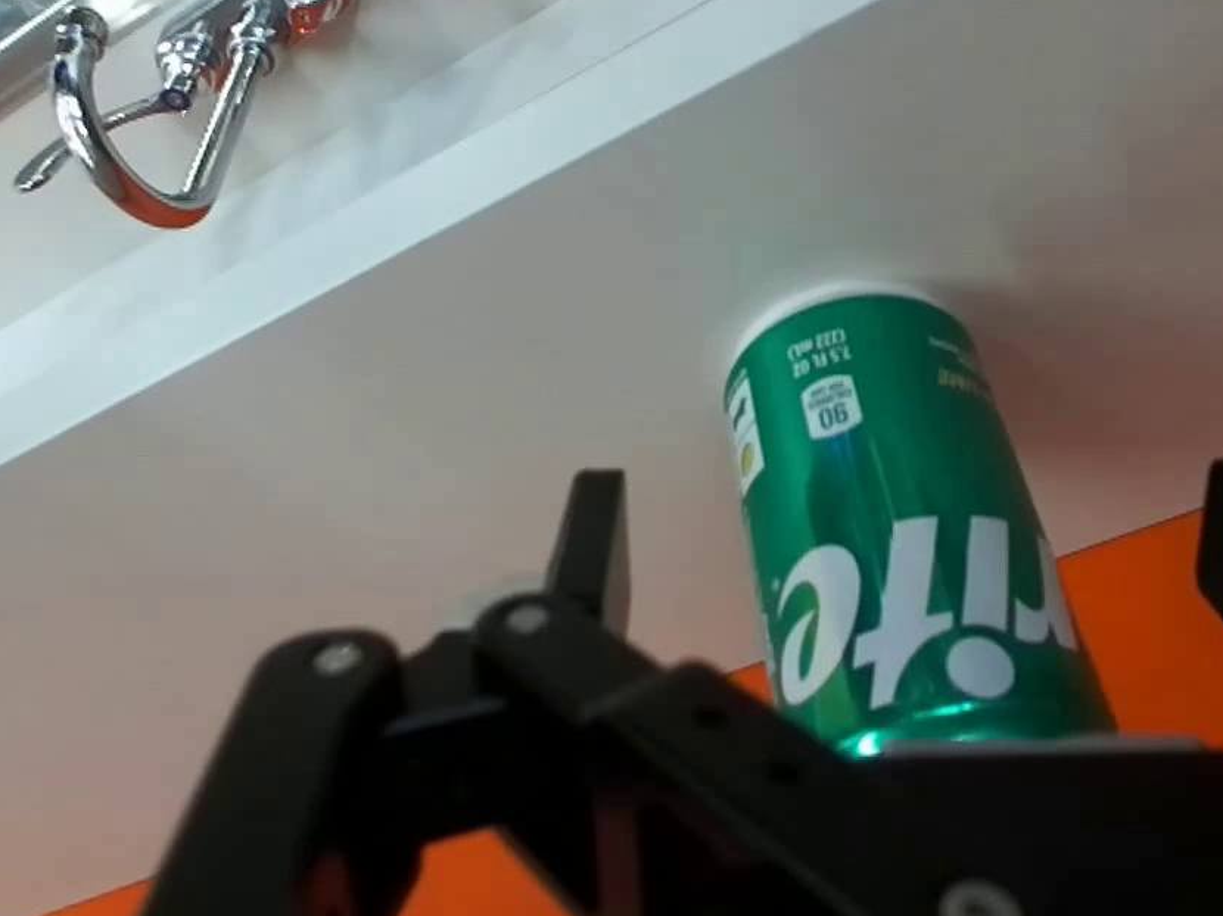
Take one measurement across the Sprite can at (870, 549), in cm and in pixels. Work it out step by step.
Real size: about 5.2 cm
Edges: (757, 592), (1029, 491)
Size in pixels = sqrt((1029 - 757)^2 + (592 - 491)^2) = 290 px
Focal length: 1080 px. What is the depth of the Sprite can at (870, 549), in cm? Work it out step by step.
Depth = focal length * real size / size in pixels = 1080 * 5.2 / 290 = 19.4 cm
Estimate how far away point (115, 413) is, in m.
0.225
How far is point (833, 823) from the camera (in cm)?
7.8
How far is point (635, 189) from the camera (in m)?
0.197
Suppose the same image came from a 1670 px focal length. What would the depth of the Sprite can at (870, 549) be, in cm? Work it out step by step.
Depth = focal length * real size / size in pixels = 1670 * 5.2 / 290 = 29.9 cm
